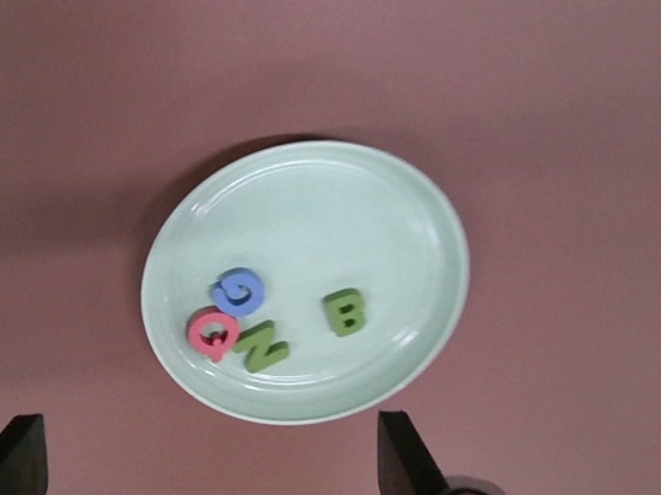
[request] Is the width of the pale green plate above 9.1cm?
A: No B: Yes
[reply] B
